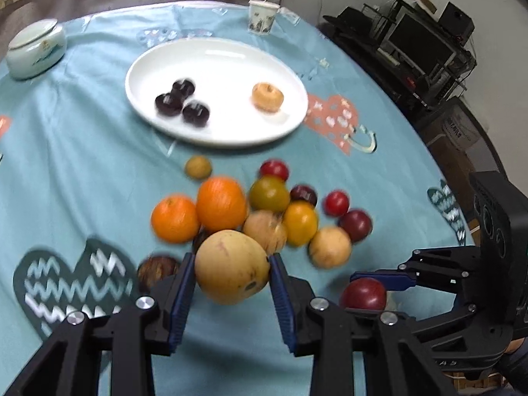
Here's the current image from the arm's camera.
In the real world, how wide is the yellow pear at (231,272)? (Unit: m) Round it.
About 0.03 m.
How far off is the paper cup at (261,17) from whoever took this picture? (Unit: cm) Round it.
About 42 cm.
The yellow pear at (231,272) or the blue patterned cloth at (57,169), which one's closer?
The yellow pear.
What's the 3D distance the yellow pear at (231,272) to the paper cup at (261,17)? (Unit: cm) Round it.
About 55 cm.
